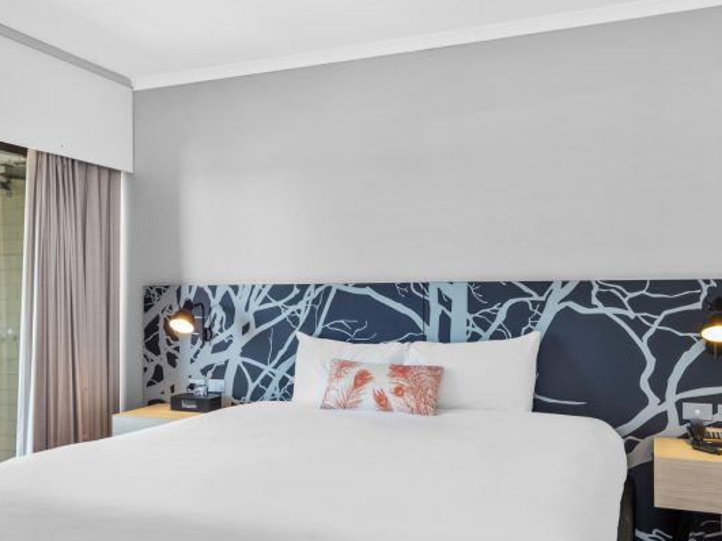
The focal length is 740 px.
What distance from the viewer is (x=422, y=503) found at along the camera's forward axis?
196cm

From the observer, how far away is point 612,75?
3.75m

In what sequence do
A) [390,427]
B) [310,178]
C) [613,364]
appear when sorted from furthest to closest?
[310,178] → [613,364] → [390,427]

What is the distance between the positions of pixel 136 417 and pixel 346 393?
1.27m

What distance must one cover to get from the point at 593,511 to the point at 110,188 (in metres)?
3.57

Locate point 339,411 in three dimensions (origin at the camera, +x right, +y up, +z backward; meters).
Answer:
(-0.11, -0.67, -3.46)

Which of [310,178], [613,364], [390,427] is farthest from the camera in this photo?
[310,178]

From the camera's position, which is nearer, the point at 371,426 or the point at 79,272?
the point at 371,426

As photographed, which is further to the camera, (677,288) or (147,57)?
(147,57)

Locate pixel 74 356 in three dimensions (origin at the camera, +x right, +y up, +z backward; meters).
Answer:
(-1.68, -0.50, -4.13)

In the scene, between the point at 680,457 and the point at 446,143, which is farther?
the point at 446,143

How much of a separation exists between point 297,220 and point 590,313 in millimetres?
1665

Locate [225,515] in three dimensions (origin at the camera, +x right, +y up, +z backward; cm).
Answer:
(-36, -66, -189)

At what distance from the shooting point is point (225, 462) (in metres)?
2.36

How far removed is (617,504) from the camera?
230cm

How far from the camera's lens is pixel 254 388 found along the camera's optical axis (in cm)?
419

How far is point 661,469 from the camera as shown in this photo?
10.0 ft

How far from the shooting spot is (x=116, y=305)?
455cm

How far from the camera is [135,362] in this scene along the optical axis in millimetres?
4582

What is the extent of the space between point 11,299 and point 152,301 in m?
0.88

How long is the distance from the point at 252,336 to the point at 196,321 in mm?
389

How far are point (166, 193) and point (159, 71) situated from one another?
73 cm

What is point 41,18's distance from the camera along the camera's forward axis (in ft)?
11.9
